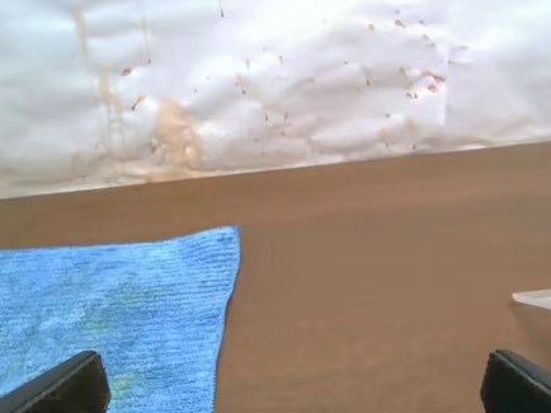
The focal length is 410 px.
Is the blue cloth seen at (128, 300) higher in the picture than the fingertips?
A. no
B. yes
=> B
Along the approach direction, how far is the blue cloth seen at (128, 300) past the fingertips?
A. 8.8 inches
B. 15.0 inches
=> A
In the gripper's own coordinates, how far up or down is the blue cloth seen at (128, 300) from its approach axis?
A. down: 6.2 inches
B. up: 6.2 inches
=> A
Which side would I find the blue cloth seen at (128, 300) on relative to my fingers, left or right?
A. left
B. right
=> A
